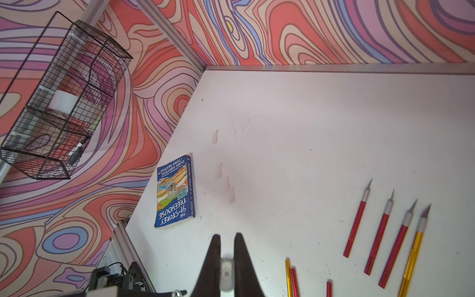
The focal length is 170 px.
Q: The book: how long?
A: ~0.197 m.
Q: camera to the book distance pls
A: ~0.522 m.
